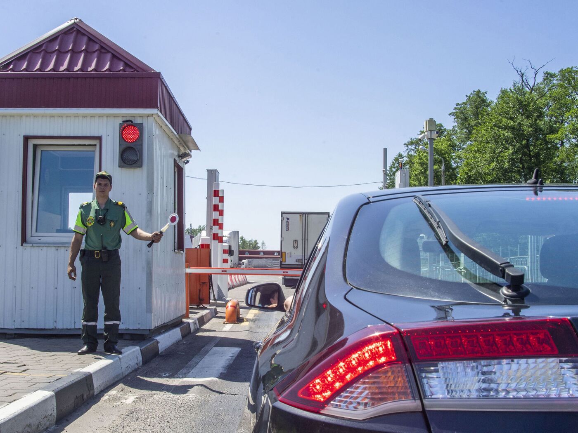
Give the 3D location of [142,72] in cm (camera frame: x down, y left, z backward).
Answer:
(-196, 199, -752)

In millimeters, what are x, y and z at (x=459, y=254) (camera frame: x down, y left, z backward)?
(107, -484, -1570)

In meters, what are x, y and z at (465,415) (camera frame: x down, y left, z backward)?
(0.40, -0.35, -1.11)

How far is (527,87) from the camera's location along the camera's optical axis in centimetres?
4575

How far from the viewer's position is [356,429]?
117 cm

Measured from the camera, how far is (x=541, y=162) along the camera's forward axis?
3041 cm

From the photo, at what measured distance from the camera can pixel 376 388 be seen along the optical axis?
1197 mm

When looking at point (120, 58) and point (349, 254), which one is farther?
point (120, 58)

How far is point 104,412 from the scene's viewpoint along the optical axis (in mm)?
4352

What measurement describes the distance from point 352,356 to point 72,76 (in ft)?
24.1

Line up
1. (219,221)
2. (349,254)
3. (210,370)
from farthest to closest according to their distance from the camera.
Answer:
(219,221) > (210,370) > (349,254)

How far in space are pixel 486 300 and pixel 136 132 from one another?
6.77 meters

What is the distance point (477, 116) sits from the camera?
6106 cm

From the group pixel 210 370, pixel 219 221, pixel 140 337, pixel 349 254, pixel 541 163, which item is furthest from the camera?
pixel 541 163

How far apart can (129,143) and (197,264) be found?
5.27 metres

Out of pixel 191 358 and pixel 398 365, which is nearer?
pixel 398 365

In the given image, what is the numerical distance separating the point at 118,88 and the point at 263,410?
6785 mm

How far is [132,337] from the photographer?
7.29 m

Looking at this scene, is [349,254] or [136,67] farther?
[136,67]

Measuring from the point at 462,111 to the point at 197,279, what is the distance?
2372 inches

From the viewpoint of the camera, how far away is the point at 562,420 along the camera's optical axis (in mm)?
1080

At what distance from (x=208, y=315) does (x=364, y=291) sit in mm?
9608

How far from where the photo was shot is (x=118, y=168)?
7512 mm
